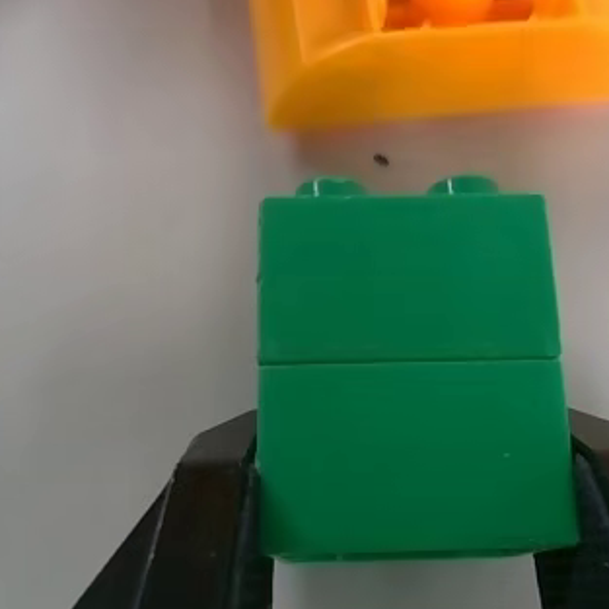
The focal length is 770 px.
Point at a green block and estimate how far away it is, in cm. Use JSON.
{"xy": [384, 458], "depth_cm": 7.8}
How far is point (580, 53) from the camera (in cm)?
11.0
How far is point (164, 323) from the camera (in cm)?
11.8
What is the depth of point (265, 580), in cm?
7.7
